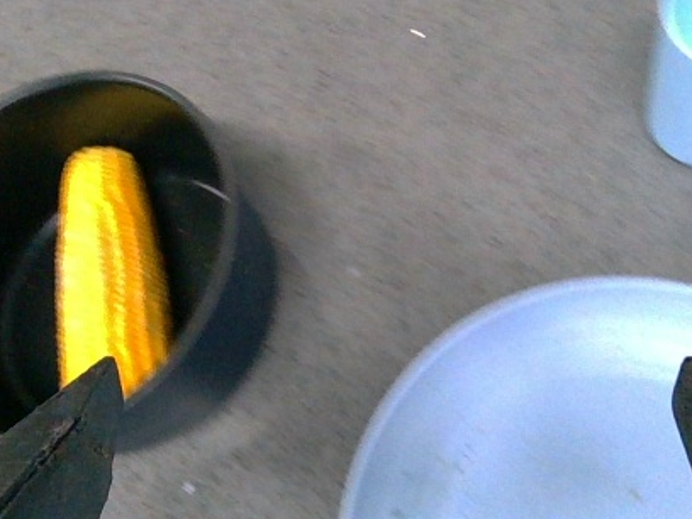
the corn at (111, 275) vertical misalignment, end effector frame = down by 0.105 m
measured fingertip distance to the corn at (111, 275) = 0.234 m
